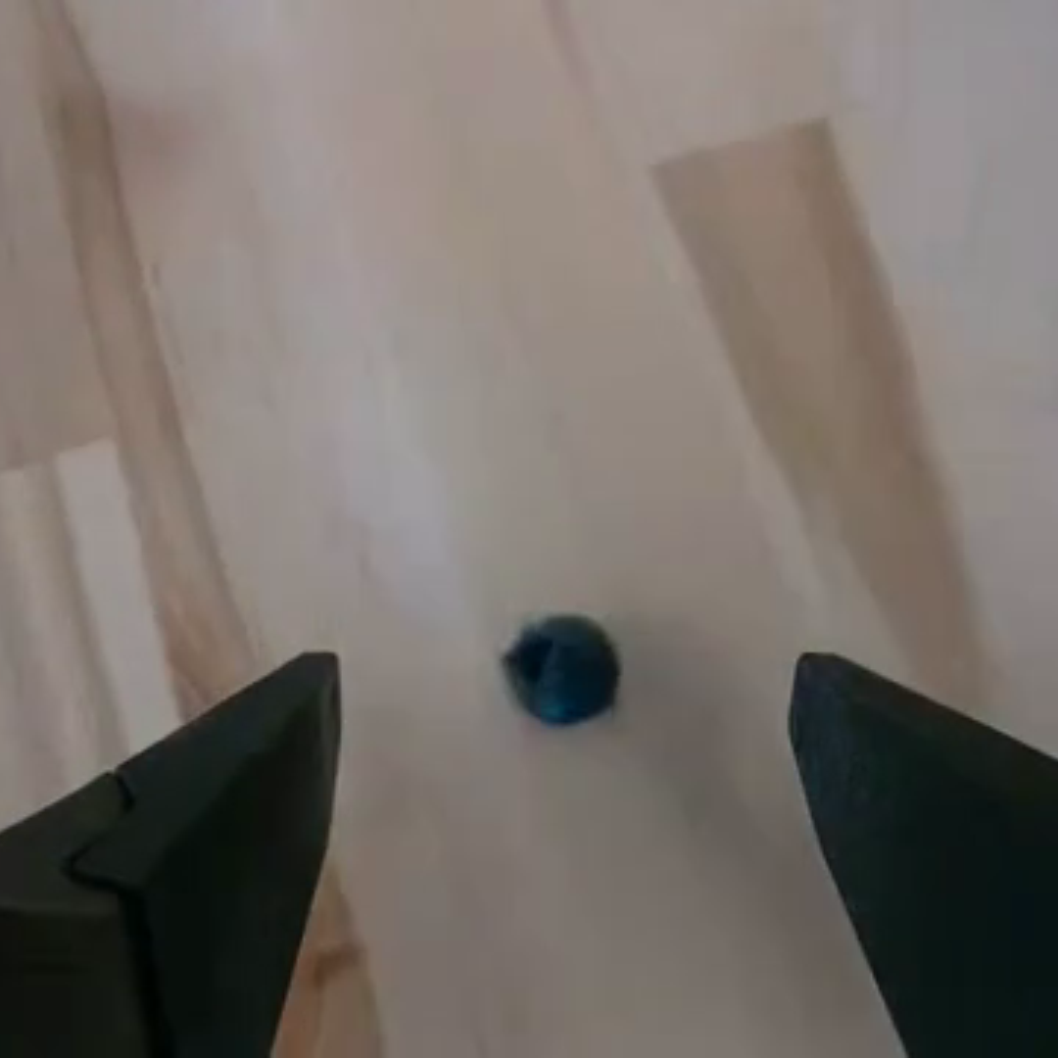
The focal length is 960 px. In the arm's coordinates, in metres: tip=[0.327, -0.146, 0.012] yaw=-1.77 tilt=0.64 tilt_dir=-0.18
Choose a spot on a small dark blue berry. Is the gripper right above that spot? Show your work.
Small dark blue berry: pixel (562, 656)
Where the gripper would land: (574, 728)
Error right in the picture ≈ -0.001 m
Error up in the picture ≈ 0.010 m
Picture right, in the arm's axes = (cos(yaw), sin(yaw)) = (cos(-1.77), sin(-1.77)) = (-0.198, -0.980)
Picture up, in the arm's axes = (-sin(yaw), cos(yaw)) = (0.980, -0.198)
Move = error right × picture right + error up × picture up = -0.001 × (-0.198, -0.980) + 0.010 × (0.980, -0.198) = (0.010, -0.001) m
Target = tip + move = (0.327, -0.146) + (0.010, -0.001) = (0.337, -0.147) m
Distance to move = √(0.010² + (-0.001)²) = 0.010 m
Lined up (within 0.02 m)? 0.010 < 0.02, so yes
